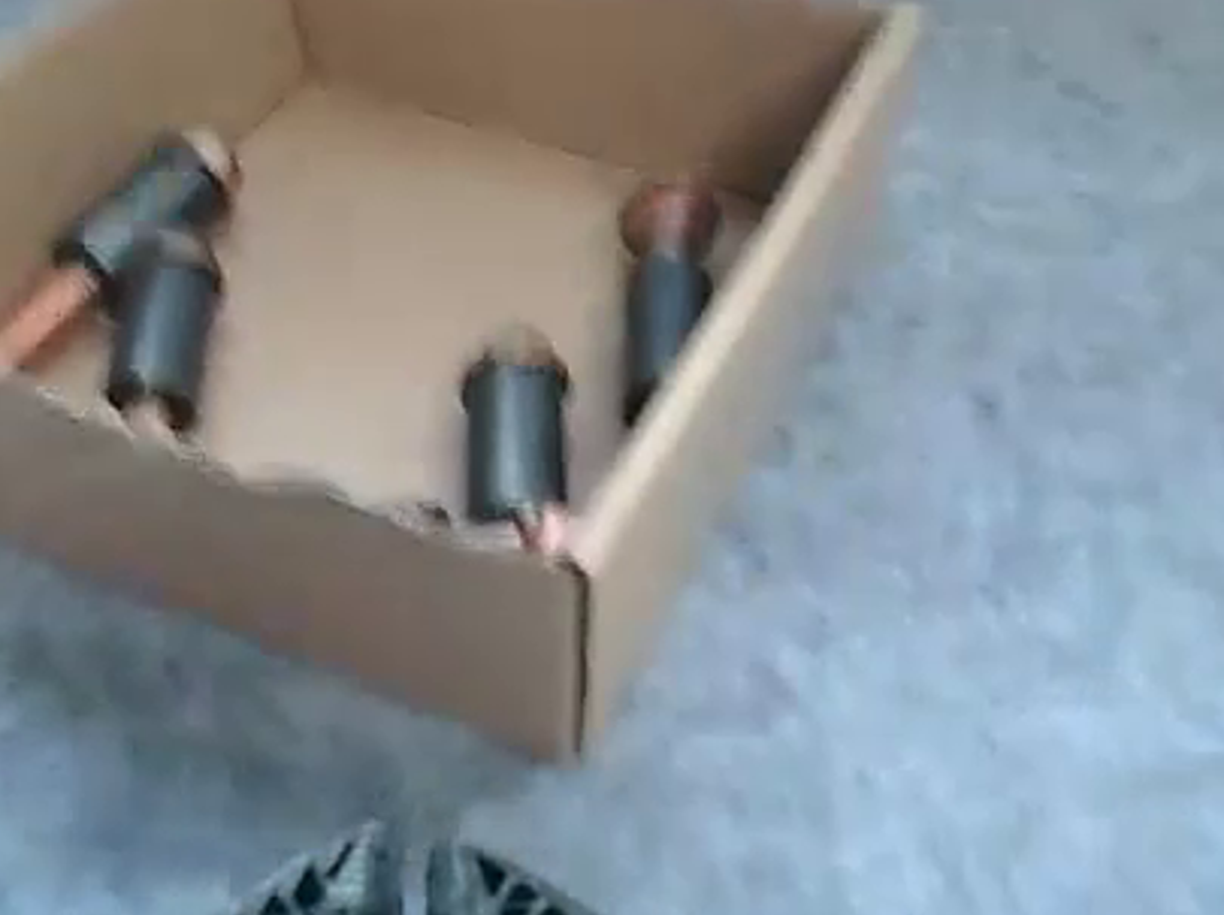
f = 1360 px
Input: Does the sleeved bolts @ <509, 433> have a width larger than 3 centimetres? Yes or no?
Output: no
